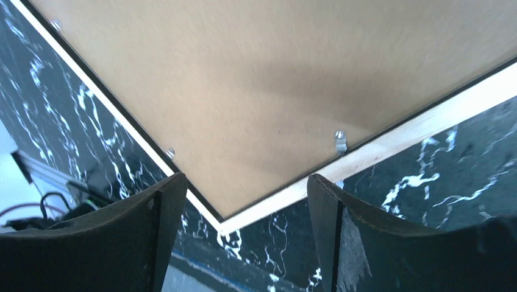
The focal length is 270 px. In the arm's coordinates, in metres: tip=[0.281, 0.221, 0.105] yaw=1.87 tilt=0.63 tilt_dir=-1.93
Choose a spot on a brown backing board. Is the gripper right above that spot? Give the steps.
Brown backing board: at (241, 77)
Going straight down, the gripper lands at: (296, 129)
Error right in the picture ~ -0.048 m
Error up in the picture ~ 0.036 m
Picture right, in the arm's axes = (cos(yaw), sin(yaw)) = (cos(1.87), sin(1.87)) = (-0.295, 0.956)
Picture up, in the arm's axes = (-sin(yaw), cos(yaw)) = (-0.956, -0.295)
Move = error right * picture right + error up * picture up = -0.048 * (-0.295, 0.956) + 0.036 * (-0.956, -0.295) = (-0.020, -0.057) m
Target = tip + move = (0.281, 0.221) + (-0.020, -0.057) = (0.261, 0.164) m
Length of the move = sqrt((-0.020)**2 + (-0.057)**2) = 0.060 m
Lined up (within 0.02 m)? 0.060 >= 0.02, so no
